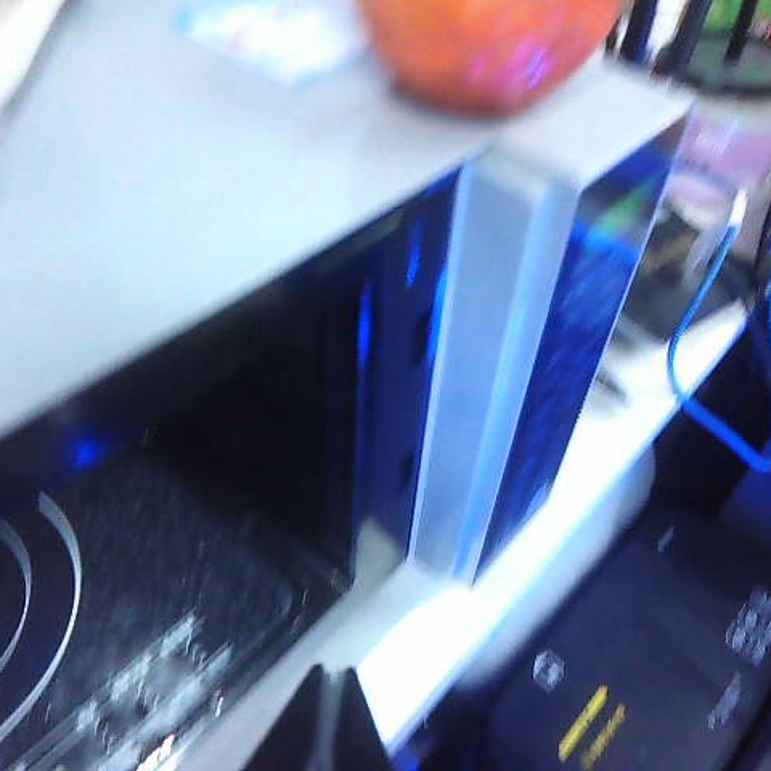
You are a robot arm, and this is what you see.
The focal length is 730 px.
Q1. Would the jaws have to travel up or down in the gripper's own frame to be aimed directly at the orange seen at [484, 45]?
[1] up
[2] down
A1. 1

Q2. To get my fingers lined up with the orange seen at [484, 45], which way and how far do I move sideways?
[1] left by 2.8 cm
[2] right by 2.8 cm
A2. 2

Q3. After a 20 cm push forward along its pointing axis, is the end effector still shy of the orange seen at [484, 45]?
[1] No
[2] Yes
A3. 1

